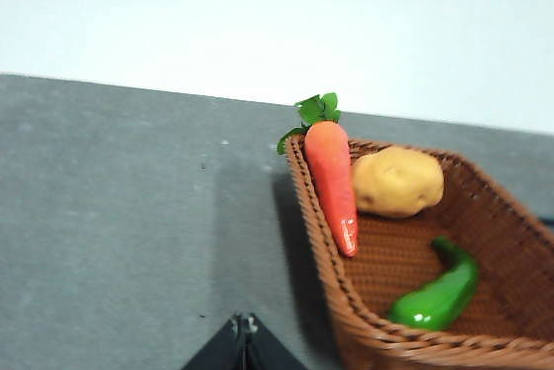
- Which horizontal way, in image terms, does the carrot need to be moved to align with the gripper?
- left
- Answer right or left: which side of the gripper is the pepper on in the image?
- right
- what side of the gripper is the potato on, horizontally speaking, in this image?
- right
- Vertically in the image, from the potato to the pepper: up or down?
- down
